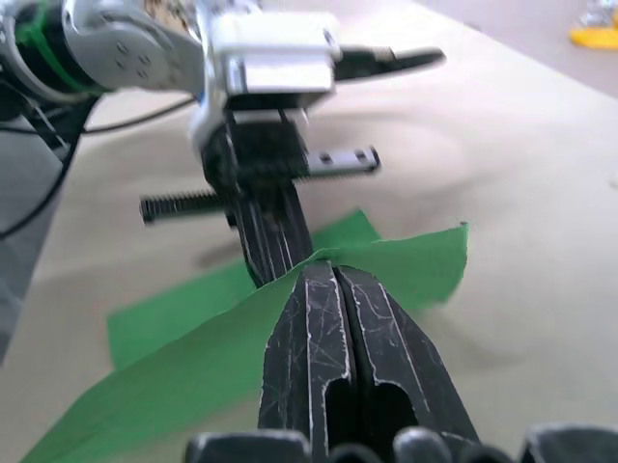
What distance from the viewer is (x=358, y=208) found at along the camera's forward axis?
0.229 meters

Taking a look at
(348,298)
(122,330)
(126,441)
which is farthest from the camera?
(122,330)

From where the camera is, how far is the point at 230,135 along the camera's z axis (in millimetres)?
164

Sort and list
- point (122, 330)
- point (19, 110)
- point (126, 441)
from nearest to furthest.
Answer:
point (126, 441)
point (122, 330)
point (19, 110)

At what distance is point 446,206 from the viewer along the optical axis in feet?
0.717

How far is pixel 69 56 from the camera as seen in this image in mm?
220

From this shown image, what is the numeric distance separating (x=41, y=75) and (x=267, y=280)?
0.201m

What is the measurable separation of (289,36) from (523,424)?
16.3 centimetres

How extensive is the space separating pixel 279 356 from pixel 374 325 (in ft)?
0.058

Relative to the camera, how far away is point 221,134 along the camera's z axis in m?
0.166

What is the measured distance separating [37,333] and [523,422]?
0.240 metres

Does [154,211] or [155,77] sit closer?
[154,211]

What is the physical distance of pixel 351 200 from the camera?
0.775ft

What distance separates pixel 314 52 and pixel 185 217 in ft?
0.325

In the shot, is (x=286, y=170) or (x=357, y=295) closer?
(x=357, y=295)

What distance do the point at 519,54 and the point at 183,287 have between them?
1.134 feet

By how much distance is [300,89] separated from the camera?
0.435ft

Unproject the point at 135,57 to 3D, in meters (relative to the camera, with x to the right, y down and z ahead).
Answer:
(-0.100, -0.099, 0.215)

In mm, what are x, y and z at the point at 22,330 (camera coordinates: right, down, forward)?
(-161, 57, 209)

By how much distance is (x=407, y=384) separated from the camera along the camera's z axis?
0.192 feet

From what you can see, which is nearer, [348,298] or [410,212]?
[348,298]

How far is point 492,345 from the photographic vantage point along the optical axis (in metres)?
0.158

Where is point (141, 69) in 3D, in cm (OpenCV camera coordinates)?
(-10.0, -9.4, 22.2)
